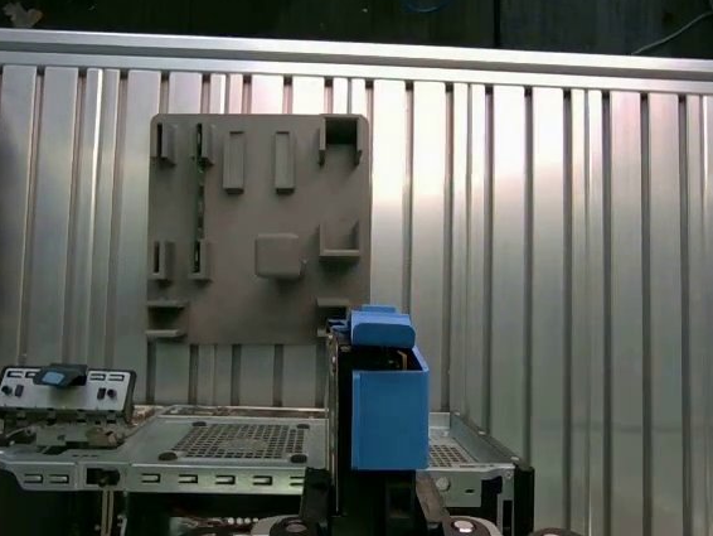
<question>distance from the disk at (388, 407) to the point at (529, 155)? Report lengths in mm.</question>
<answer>436 mm</answer>
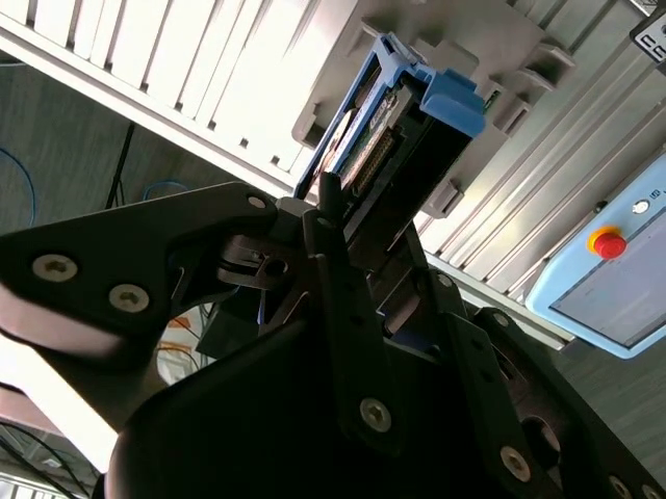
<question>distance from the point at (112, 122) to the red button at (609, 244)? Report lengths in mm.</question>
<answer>1360 mm</answer>
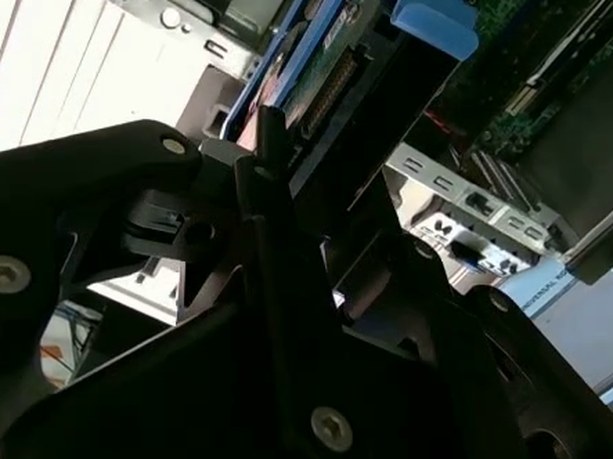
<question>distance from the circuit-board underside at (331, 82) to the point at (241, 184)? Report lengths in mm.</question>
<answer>40 mm</answer>
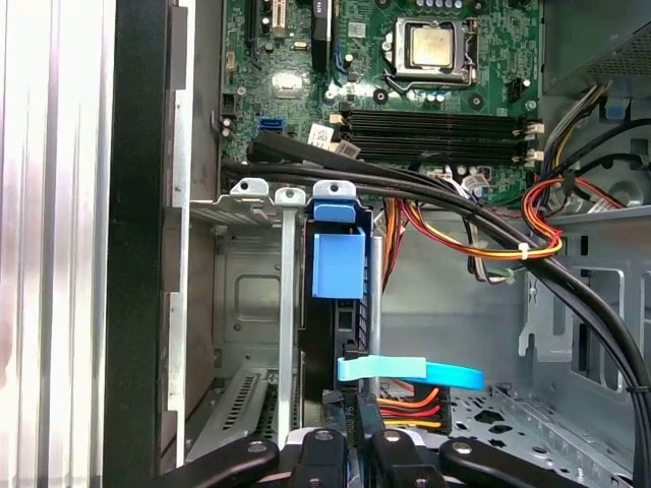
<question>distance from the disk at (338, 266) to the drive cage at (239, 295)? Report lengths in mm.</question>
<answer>169 mm</answer>
